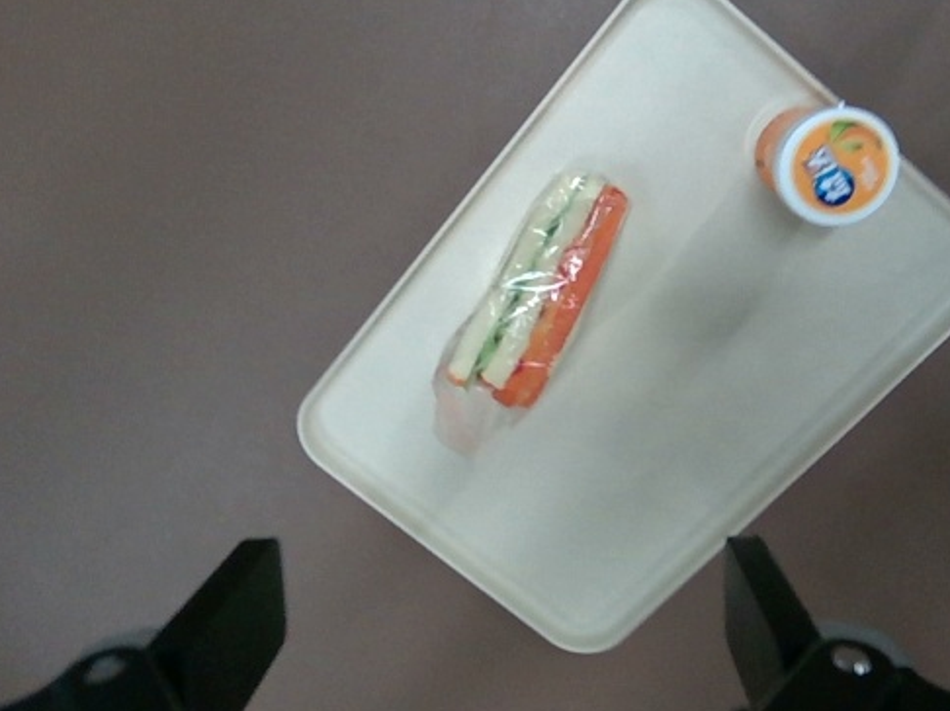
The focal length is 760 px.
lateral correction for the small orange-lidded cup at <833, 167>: right
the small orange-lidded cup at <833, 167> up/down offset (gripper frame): 3.3 inches up
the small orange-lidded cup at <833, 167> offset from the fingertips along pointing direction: 7.9 inches
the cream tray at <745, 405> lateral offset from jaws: 4.9 inches right
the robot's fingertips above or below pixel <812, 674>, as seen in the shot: above
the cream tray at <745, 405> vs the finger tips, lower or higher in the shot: higher
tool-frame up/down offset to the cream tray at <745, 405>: 2.4 inches down
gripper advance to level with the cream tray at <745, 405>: 12.0 inches
